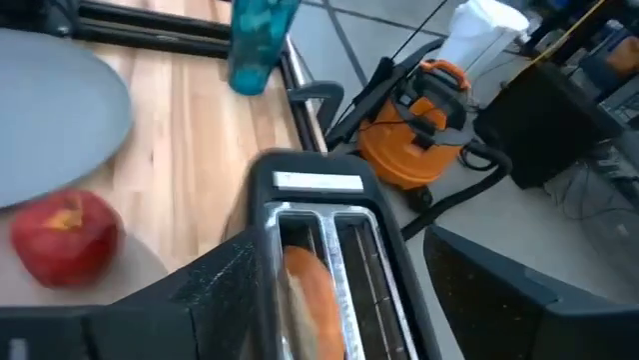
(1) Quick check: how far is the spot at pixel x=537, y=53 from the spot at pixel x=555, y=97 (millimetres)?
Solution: 2310 mm
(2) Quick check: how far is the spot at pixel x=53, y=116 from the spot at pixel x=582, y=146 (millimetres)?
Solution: 2302 mm
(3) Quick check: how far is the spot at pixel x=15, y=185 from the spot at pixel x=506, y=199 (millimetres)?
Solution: 2250 mm
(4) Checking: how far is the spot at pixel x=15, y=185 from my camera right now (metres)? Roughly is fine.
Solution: 0.32 m
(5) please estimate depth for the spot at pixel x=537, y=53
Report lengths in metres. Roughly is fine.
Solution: 3.53 m
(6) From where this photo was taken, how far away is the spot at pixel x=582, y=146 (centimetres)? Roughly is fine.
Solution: 180 cm
